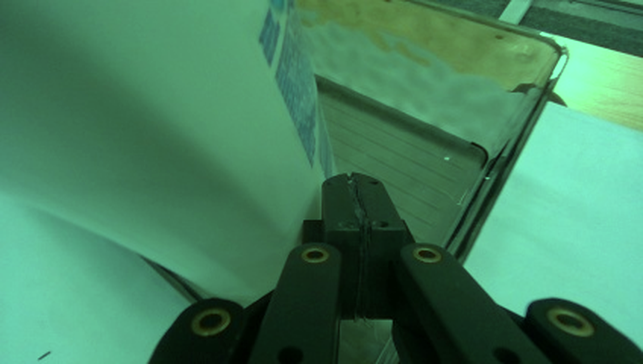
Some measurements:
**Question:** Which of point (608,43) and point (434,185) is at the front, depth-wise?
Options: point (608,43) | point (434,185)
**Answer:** point (434,185)

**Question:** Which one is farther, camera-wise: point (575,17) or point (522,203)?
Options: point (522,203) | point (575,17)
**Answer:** point (575,17)

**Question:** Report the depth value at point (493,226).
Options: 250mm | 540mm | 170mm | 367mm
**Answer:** 170mm

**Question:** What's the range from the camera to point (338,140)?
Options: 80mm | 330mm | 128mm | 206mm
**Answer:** 206mm

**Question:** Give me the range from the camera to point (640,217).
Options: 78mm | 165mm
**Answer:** 165mm

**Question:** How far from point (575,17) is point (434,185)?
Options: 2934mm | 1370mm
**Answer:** 1370mm

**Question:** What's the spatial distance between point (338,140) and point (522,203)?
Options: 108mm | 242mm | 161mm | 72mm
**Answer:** 108mm

